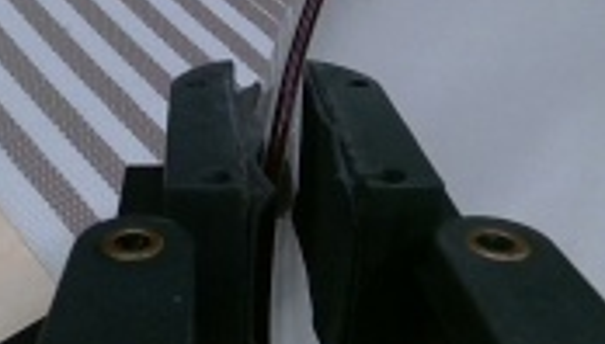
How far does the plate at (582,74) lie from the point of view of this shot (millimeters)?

170 mm

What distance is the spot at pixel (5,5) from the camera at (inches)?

12.0 in

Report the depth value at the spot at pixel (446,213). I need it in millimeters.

78 mm

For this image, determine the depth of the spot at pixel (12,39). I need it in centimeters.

29.4 cm

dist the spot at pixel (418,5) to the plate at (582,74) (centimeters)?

5.3 cm

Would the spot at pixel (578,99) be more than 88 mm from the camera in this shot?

Yes

